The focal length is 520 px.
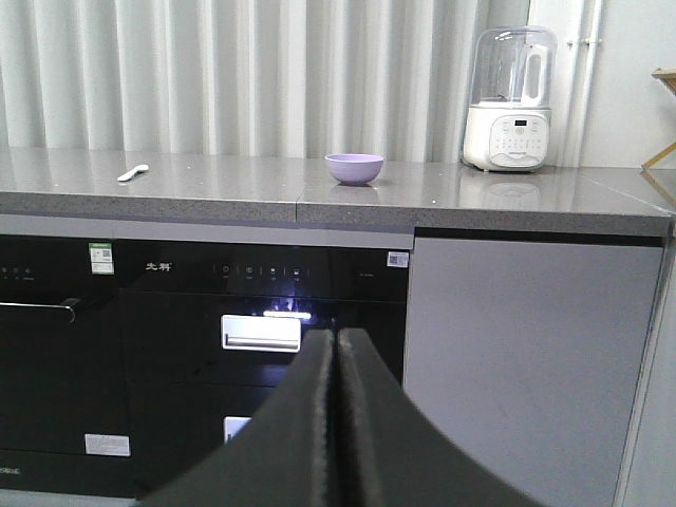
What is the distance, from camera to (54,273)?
110.3cm

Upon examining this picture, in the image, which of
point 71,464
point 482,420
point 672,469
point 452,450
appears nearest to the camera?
point 452,450

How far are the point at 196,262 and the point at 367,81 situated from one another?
0.83 meters

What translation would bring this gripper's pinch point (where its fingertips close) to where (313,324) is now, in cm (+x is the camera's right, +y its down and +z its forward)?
(-4.9, 15.0, 94.6)

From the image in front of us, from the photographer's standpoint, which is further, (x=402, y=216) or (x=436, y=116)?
(x=436, y=116)

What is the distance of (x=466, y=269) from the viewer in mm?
1007

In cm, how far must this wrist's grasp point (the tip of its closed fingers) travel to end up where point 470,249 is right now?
91.1

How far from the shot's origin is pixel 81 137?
167.7 cm

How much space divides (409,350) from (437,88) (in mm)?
838

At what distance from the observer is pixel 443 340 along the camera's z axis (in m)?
1.05

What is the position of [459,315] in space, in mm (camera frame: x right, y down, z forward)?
(242, 156, 1036)

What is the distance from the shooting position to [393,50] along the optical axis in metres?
1.49

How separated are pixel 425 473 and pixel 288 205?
961 mm

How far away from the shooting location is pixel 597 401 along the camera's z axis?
107.3 centimetres

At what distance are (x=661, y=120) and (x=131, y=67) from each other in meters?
1.57

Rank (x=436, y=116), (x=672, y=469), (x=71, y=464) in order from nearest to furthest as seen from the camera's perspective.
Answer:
(x=672, y=469) < (x=71, y=464) < (x=436, y=116)

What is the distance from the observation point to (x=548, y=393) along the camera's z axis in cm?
107.4

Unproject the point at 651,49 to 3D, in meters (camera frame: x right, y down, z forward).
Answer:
(0.861, -0.515, 1.447)

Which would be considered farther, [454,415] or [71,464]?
[71,464]

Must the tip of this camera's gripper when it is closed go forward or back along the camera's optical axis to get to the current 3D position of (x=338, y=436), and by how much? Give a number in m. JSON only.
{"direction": "back", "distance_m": 0.018}

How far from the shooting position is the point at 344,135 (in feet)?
5.32

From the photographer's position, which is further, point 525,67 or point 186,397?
point 525,67

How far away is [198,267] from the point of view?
3.517 feet

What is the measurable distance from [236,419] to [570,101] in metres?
1.23

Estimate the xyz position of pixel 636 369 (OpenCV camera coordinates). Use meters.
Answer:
(0.592, 0.263, 1.045)

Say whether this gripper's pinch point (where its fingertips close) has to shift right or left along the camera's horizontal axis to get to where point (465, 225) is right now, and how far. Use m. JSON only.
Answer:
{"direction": "right", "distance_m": 0.238}

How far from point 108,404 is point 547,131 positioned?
1.24 m
